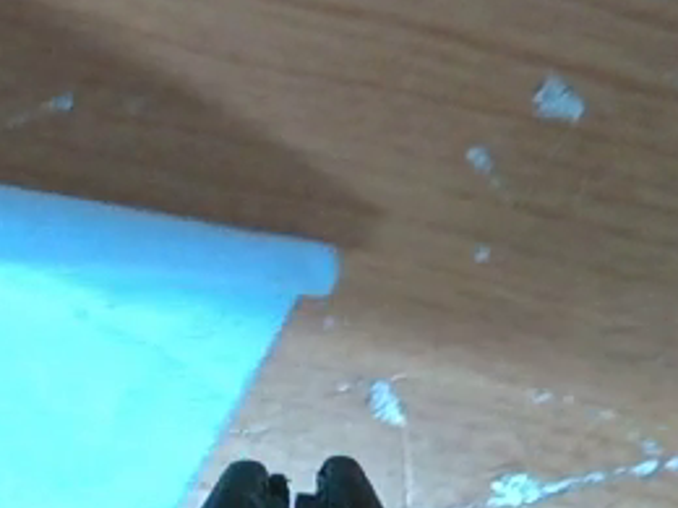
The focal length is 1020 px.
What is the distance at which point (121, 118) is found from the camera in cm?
13.7

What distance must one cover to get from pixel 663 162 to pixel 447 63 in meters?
0.03

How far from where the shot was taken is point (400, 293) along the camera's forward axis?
0.14 meters

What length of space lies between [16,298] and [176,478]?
0.03 metres

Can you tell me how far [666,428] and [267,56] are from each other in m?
0.07

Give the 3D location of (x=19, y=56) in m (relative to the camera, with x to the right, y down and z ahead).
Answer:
(-0.044, -0.027, 0.137)

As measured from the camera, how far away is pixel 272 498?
84 mm

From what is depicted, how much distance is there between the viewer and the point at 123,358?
0.14 m

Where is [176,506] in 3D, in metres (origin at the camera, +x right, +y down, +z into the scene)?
(-0.023, 0.035, 0.147)

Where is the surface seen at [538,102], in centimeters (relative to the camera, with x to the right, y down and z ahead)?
(2.5, -2.0, 13.1)

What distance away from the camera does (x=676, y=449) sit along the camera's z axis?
0.454ft

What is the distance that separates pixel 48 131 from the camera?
0.456ft

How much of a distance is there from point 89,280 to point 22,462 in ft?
0.10

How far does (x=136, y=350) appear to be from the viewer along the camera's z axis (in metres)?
0.14

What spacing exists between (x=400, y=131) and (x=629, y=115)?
0.03 meters

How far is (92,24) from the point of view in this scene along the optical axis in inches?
5.33

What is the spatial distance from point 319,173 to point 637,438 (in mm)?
54

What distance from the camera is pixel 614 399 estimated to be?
0.14 metres
